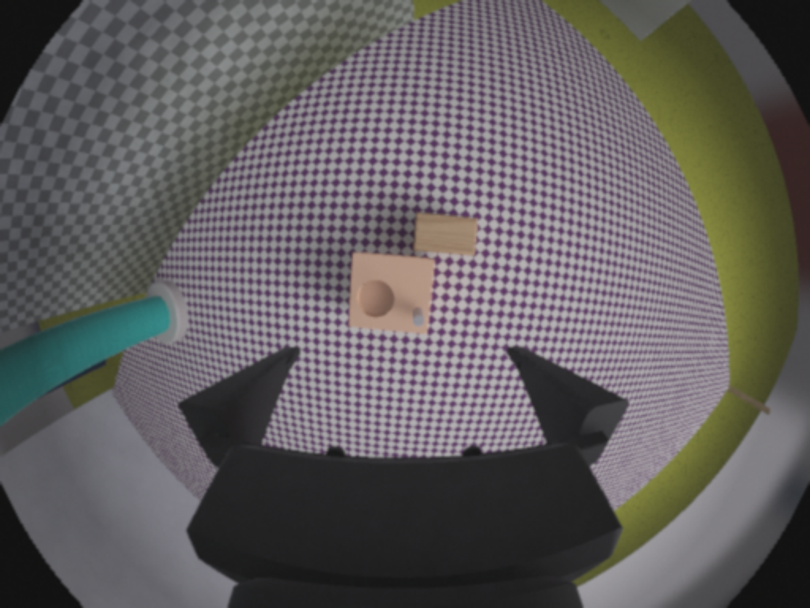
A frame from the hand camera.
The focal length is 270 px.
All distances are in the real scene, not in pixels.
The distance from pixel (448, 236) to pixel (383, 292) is 7.3 cm.
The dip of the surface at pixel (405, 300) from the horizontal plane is 1 deg.
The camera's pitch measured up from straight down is 11 deg.
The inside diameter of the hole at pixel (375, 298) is 3.2 cm.
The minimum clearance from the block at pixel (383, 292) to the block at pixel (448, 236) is 0.6 cm.
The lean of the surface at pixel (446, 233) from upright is 90 deg.
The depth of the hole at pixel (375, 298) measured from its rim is 0.7 cm.
